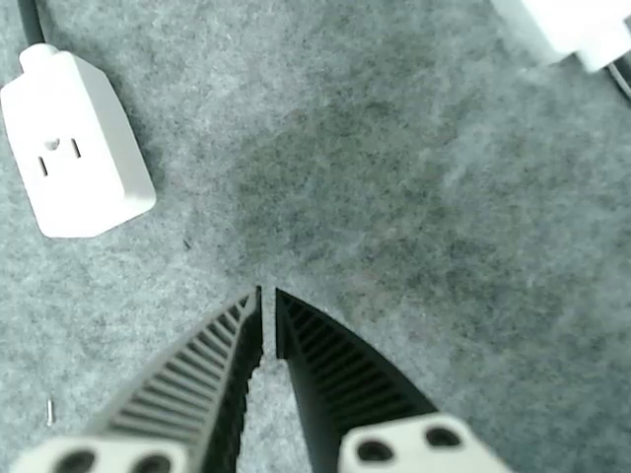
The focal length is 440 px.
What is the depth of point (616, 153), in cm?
12.1
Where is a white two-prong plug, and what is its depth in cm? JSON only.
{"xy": [86, 179], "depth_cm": 12.3}
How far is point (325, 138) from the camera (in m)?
0.134
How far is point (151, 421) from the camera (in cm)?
8.1
